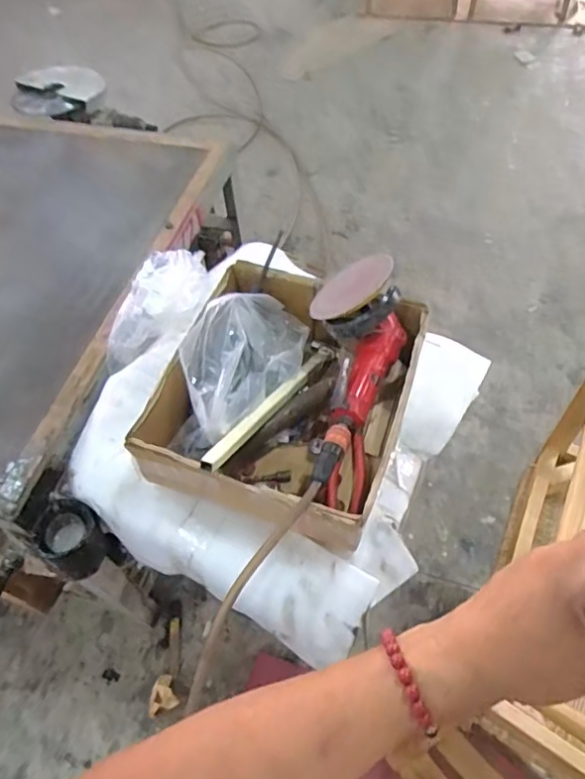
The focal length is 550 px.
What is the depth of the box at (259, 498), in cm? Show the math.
Edge pixels: (311, 279), (227, 506)
True span ≈ 31.1 cm
Apparent span = √((311 - 227)² + (506 - 279)²) = 242 px
Depth = focal length × true span / apparent span = 550 × 31.1 / 242 = 70.7 cm
